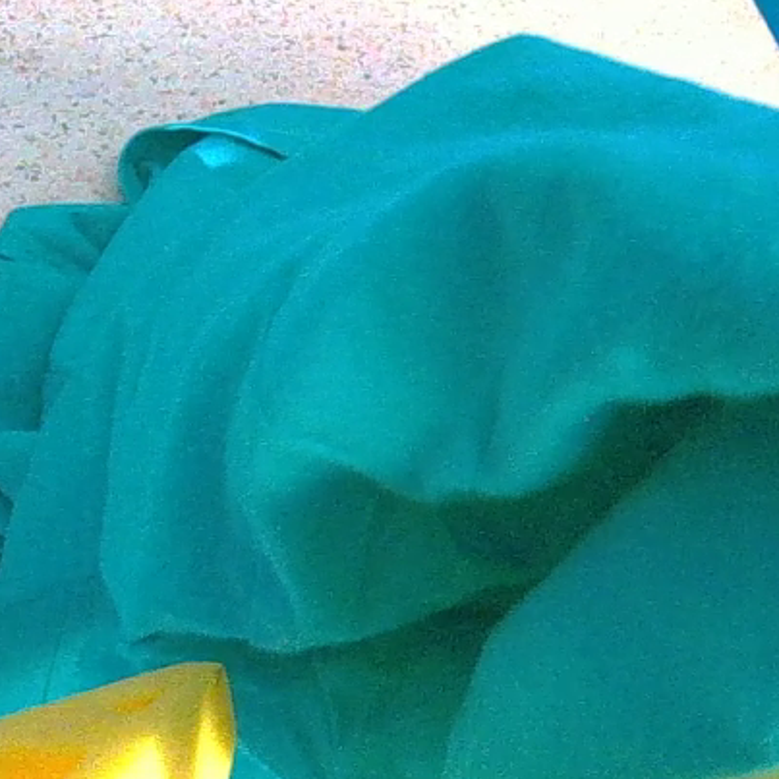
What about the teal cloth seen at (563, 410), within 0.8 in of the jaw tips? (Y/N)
N
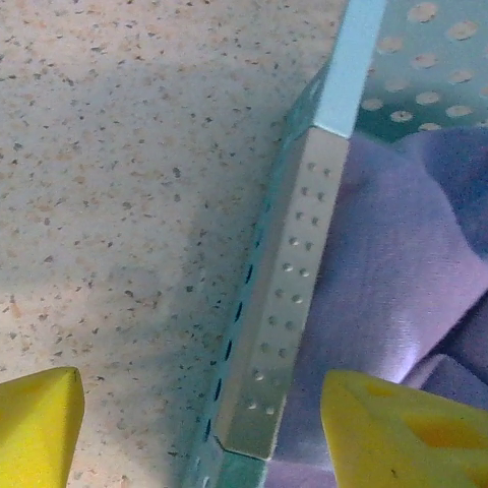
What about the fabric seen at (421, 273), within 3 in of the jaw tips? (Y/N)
Y
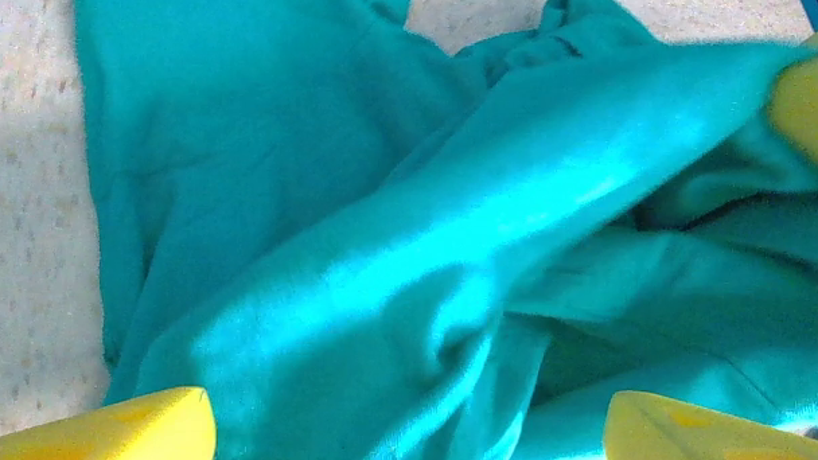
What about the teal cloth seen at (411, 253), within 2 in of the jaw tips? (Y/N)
Y
